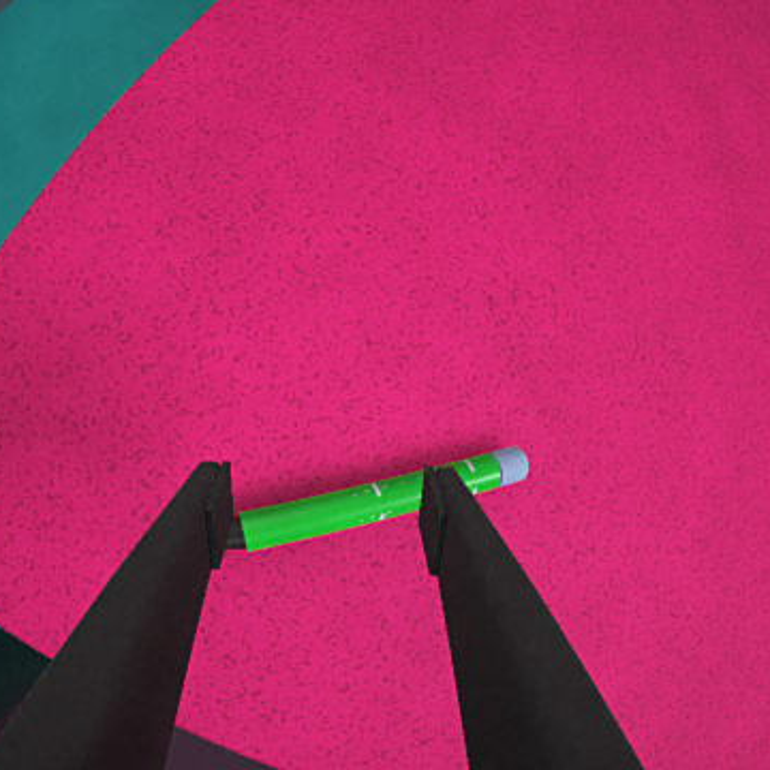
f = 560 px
1. image from the wrist: is it up or down to get on the marker at (366, 503)
down
2. What's the approach distance from the fingertips to the marker at (366, 503)?
0.045 m
3. What left/right and up/down correction puts point (353, 281) dead ahead of the jaws?
right by 0.008 m, up by 0.028 m
4. Which way must you shift to be aligned with the marker at (366, 503): left or right?
right
5. What left/right and up/down correction puts point (403, 495) dead ahead of the jaws?
right by 0.024 m, down by 0.030 m
6. Which side of the fingers is point (401, 238) on, and how far over?
right by 0.026 m
7. vertical distance from gripper axis to point (401, 238) (tool frame)?
up by 0.043 m
